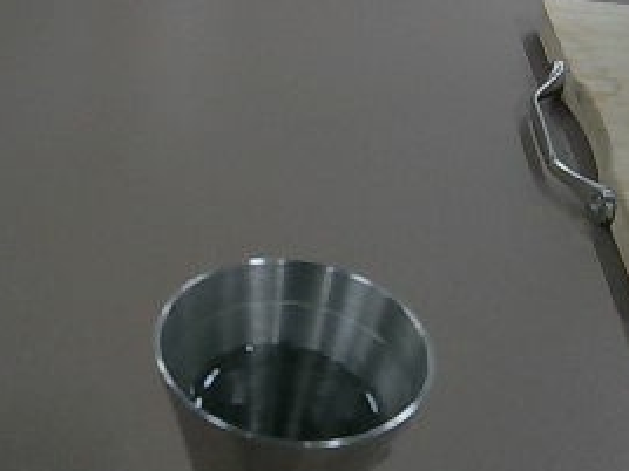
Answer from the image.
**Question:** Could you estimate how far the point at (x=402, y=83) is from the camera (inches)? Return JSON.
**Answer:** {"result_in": 20.0}

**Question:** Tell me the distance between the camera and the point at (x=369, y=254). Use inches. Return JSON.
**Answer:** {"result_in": 15.8}

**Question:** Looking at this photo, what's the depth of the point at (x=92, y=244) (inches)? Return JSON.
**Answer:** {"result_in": 15.3}

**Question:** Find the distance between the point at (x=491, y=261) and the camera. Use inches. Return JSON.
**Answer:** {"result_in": 15.9}

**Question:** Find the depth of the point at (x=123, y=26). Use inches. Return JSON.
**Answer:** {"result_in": 20.7}

